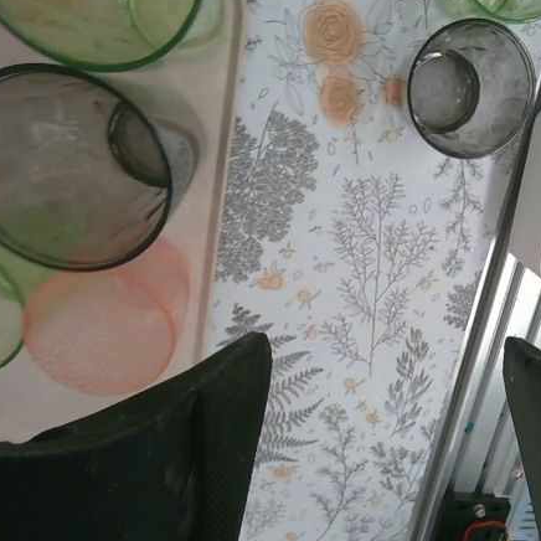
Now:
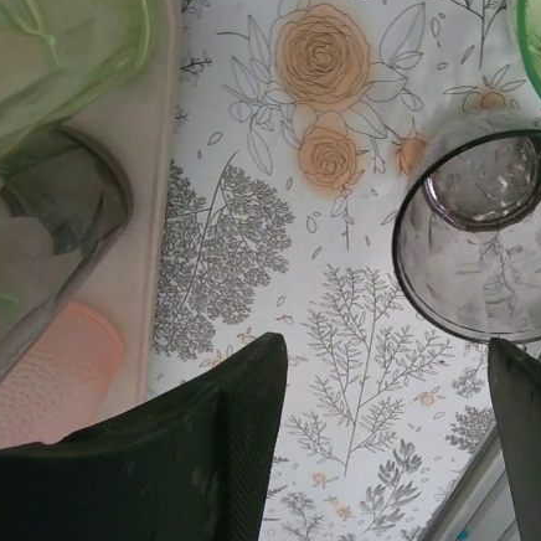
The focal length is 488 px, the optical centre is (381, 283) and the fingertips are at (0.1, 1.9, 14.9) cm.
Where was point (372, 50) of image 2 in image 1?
[362, 23]
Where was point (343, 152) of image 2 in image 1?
[349, 92]
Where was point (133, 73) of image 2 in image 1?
[210, 53]
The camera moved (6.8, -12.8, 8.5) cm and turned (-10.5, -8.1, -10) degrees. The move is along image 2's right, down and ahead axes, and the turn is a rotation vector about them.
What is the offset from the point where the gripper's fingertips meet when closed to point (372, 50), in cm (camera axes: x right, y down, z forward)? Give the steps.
In image 1: (362, 23)
Lens distortion: small
Without the rotation = (362, 23) rotated by (10.5, 8.1, 10) degrees = (494, -102)
Shift in y = -102 − 50 = -152 px
Pixels from centre = -102 − 283 = -385 px
Depth = (focal length × move down − pixels from centre × move ahead) / shift = (488 × (-12.8) − (-385) × 8.5) / (-152) = (-6246.4 − (-3272.5)) / (-152) = -2973.9 / (-152) = 19.6 cm
Right of the camera ≈ -0.3 cm
Down from the camera ≈ -9.5 cm
Offset = (right, down, depth) − fingertips = (-0.3, -9.5, 19.6) − (0.1, 1.9, 14.9) = (-0.4, -11.4, 4.7) cm
Between the fingers? no
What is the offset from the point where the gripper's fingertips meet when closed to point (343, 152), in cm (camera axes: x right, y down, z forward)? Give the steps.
In image 1: (349, 92)
Lens distortion: small
Without the rotation = (349, 92) rotated by (10.5, 8.1, 10) degrees = (464, -18)
Shift in y = -18 − 152 = -170 px
Pixels from centre = -18 − 283 = -301 px
Depth = (focal length × move down − pixels from centre × move ahead) / shift = (488 × (-12.8) − (-301) × 8.5) / (-170) = (-6246.4 − (-2558.5)) / (-170) = -3687.9 / (-170) = 21.7 cm
Right of the camera = (x − centre x) × depth / focal length = (343 − 381) × 21.7 / 488 = -1.7 cm
Down from the camera = (y − centre y) × depth / focal length = (152 − 283) × 21.7 / 488 = -5.8 cm
Offset = (right, down, depth) − fingertips = (-1.7, -5.8, 21.7) − (0.1, 1.9, 14.9) = (-1.8, -7.7, 6.8) cm
Between the fingers? no
